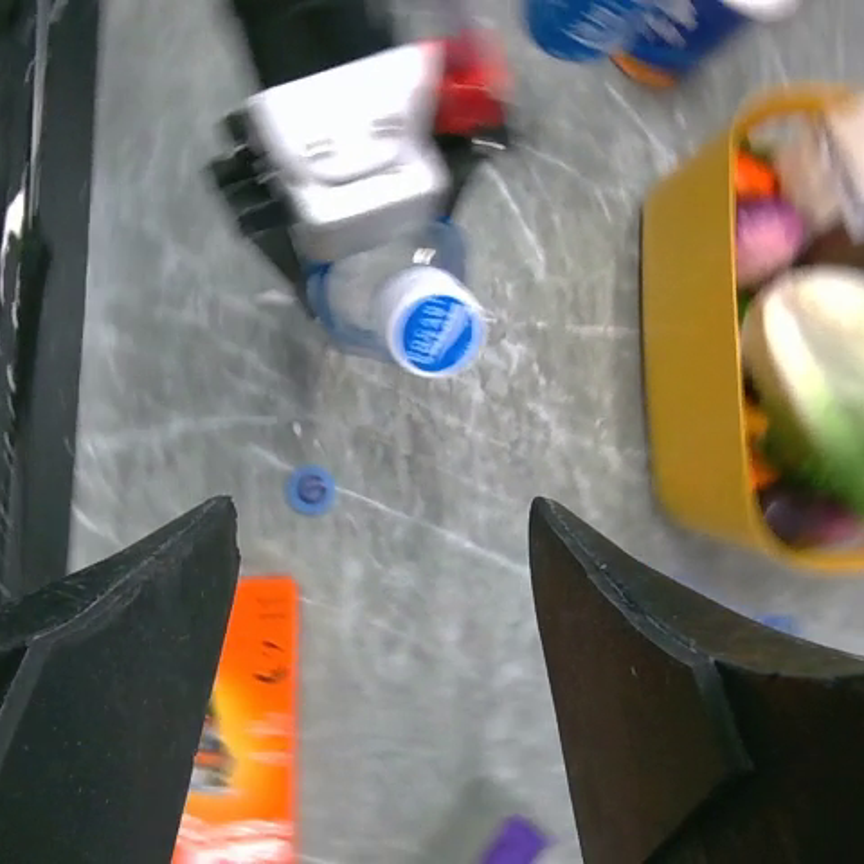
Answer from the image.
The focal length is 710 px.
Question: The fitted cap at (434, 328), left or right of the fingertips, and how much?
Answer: Right: 0.5 inches

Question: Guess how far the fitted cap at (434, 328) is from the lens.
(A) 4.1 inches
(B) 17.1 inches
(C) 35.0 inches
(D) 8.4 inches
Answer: (D)

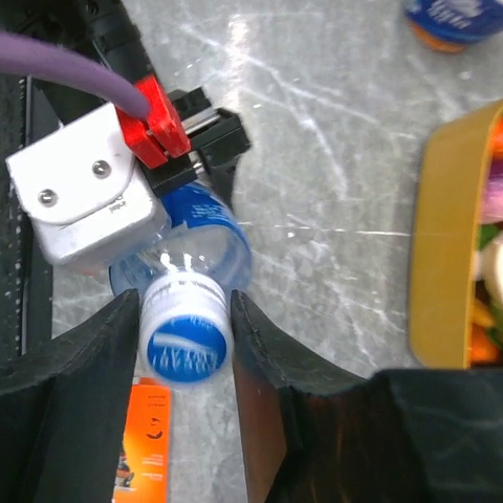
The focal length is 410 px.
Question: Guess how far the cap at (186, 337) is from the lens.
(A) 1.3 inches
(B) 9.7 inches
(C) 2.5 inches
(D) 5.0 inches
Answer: (D)

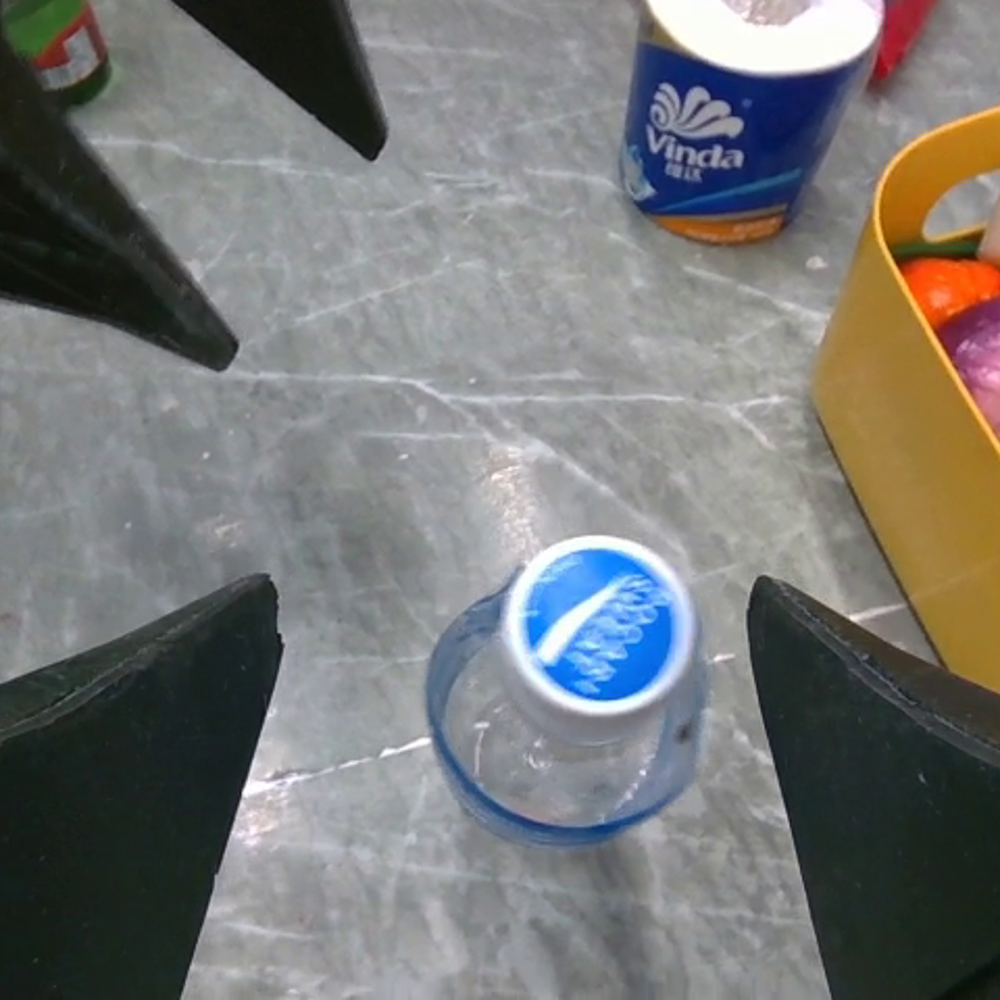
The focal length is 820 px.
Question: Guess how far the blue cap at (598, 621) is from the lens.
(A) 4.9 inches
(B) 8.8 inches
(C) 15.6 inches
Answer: (A)

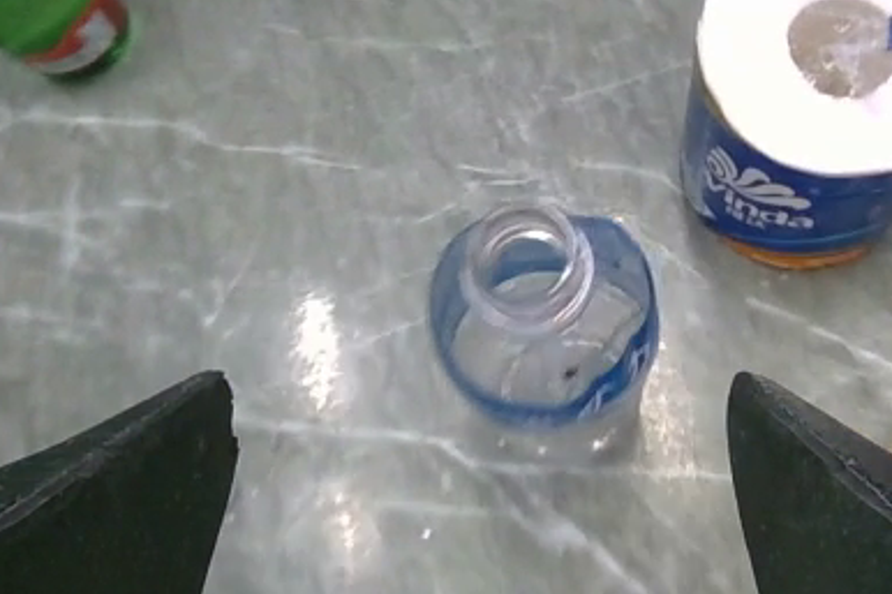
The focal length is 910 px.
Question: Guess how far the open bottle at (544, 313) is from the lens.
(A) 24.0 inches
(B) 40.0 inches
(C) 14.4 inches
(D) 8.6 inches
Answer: (D)

